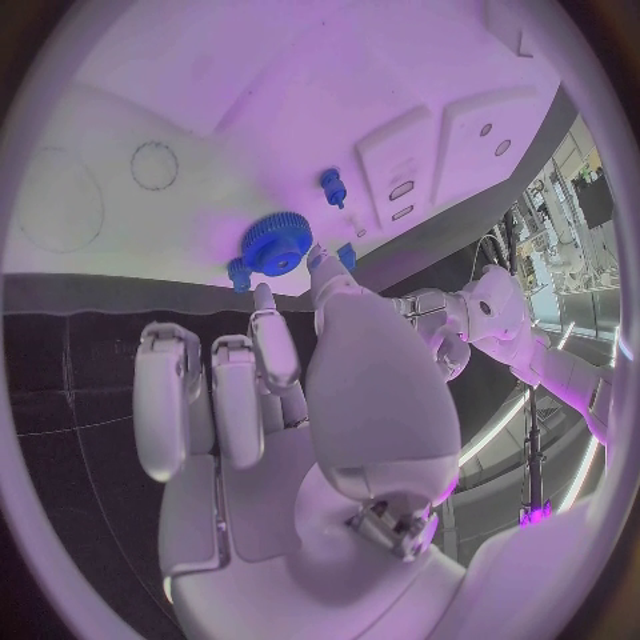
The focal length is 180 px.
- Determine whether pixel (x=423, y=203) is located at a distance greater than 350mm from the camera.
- no
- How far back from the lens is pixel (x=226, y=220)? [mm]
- Pixel (x=226, y=220) sits about 108mm away.
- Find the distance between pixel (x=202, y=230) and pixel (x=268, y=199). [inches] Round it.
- ~2in
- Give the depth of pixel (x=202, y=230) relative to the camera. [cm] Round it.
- I'd estimate 10cm.
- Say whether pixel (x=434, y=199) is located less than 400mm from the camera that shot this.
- yes
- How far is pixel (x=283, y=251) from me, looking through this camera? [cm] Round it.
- 13cm or so.
